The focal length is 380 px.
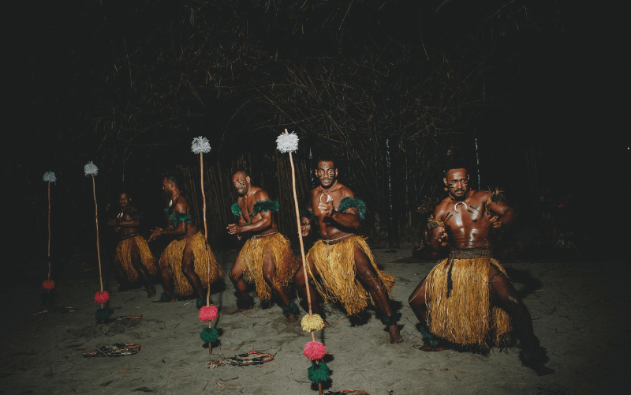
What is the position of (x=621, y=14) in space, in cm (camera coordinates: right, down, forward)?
(582, -348, 732)

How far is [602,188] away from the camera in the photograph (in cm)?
743

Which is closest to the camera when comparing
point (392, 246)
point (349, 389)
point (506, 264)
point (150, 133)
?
point (349, 389)

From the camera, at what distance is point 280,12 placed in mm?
6832

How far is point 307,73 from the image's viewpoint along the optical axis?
777 cm

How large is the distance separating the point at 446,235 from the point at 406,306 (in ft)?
4.59

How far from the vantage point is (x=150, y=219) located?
30.6 feet

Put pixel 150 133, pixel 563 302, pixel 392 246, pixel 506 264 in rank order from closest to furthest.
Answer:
1. pixel 563 302
2. pixel 506 264
3. pixel 392 246
4. pixel 150 133

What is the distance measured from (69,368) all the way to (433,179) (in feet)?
22.7

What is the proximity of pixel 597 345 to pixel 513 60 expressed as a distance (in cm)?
646

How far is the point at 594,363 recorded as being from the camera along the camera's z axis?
2.68m

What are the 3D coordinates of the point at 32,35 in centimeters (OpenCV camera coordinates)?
(-516, -296, 701)

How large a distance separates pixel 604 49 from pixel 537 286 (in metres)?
7.23

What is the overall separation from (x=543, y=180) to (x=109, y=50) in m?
9.13

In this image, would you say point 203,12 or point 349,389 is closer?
point 349,389

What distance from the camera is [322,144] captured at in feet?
27.1

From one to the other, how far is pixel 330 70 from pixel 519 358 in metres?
6.38

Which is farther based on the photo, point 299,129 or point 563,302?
point 299,129

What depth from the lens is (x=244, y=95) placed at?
373 inches

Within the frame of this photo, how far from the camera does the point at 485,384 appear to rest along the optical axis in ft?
8.40

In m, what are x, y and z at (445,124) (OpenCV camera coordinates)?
(2.66, -1.50, 7.88)

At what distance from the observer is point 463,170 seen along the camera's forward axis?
9.76ft

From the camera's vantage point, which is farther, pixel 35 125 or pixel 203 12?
pixel 35 125
